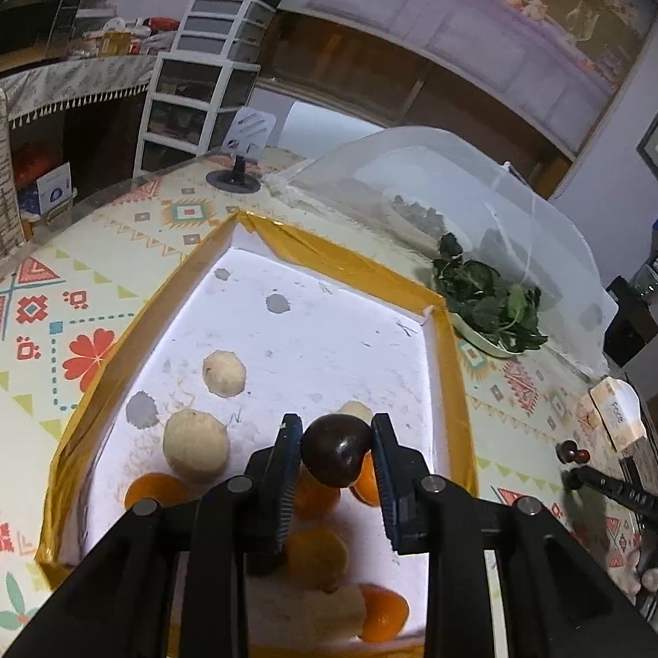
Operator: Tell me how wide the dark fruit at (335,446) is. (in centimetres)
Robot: 2.5 cm
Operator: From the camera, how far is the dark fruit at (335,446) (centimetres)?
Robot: 11.3 cm
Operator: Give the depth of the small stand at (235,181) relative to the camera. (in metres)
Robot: 0.403 m
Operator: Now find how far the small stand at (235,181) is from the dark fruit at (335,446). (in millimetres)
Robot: 421 mm
